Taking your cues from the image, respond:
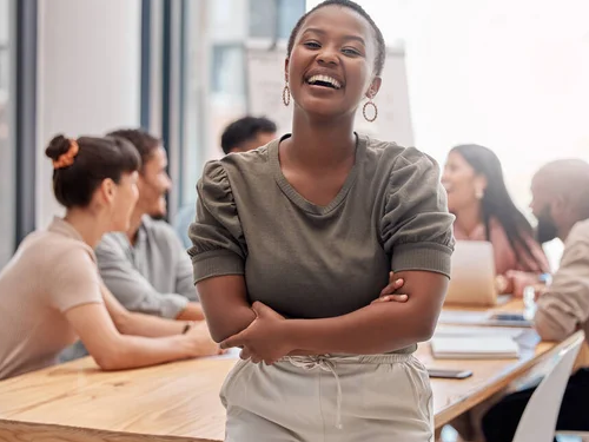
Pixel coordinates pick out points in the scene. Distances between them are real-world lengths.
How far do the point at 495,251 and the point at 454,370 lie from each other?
2.11 metres

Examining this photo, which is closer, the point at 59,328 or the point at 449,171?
the point at 59,328

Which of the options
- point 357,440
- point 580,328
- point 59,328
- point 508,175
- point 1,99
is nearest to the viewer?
point 357,440

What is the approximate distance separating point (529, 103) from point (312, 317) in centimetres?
409

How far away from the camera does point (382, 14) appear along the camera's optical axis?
218 inches

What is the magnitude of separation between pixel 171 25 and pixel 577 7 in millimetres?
2362

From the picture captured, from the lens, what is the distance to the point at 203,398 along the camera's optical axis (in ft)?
7.26

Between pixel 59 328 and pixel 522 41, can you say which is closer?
pixel 59 328

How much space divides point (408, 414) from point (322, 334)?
7.2 inches

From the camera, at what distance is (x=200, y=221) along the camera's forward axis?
159 centimetres

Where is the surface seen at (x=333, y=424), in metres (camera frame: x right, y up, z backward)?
(0.06, -0.31, -1.48)

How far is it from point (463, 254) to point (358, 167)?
8.32 ft

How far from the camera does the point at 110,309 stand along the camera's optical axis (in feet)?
9.42

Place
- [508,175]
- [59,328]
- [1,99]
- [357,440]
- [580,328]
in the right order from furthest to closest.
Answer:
[508,175] → [1,99] → [580,328] → [59,328] → [357,440]

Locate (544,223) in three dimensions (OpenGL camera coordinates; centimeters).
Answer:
(86, -1, -338)

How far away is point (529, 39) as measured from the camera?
5.35 metres

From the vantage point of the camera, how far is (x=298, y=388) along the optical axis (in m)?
1.50

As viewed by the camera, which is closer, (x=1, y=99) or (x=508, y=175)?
(x=1, y=99)

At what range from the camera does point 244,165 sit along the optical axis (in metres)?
1.63

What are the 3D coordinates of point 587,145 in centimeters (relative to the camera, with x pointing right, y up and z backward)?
(156, 40, -524)

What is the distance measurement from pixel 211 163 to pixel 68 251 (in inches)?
42.4

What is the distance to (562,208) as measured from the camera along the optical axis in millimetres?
3320

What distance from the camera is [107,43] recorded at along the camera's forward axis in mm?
5156
